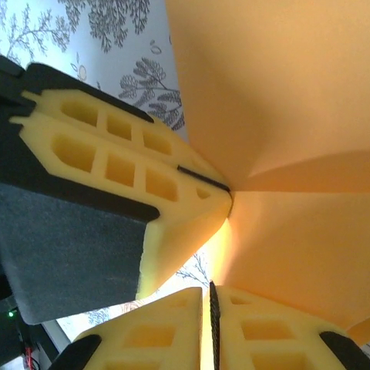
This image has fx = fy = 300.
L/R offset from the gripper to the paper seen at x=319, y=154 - Right 0.029 m.
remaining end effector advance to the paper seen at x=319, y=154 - 0.007 m.
